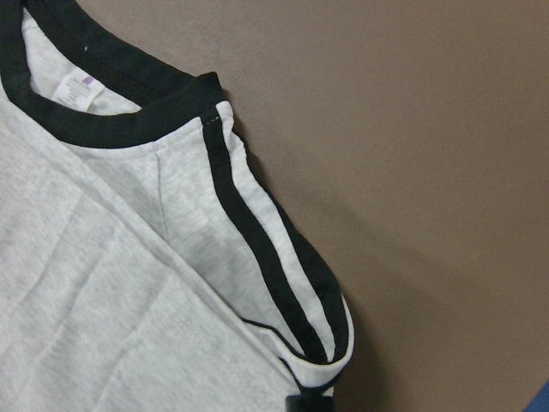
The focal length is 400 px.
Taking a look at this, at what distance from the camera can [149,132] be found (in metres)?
0.218

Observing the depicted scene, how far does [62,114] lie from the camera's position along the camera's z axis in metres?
0.233

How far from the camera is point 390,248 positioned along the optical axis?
192 millimetres

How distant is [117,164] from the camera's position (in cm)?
22.1

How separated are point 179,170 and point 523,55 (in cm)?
18.2

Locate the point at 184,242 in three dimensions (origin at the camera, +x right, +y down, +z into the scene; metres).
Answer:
(-0.047, 0.019, 0.204)

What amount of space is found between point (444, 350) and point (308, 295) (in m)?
0.067

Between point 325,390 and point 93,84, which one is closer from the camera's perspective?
point 325,390

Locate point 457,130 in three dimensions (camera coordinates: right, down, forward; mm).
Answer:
(89, -36, 194)

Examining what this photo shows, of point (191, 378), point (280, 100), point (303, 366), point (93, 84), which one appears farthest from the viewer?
point (93, 84)

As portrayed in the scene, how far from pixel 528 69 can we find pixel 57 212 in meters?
0.256

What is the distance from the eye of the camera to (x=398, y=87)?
20.3cm

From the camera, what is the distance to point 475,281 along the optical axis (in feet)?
0.599

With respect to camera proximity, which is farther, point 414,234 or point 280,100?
point 280,100

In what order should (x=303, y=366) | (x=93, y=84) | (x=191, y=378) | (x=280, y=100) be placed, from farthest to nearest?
(x=93, y=84)
(x=280, y=100)
(x=191, y=378)
(x=303, y=366)

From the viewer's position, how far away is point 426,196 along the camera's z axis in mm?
192

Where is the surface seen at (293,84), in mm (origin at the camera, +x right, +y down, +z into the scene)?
(10, -65, 214)

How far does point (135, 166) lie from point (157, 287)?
0.223 feet

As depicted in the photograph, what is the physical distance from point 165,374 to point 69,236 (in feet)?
0.296

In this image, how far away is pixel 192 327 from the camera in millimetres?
192

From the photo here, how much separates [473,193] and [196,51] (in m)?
0.167

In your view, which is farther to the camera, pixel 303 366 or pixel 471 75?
pixel 471 75

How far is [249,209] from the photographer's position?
7.91 inches
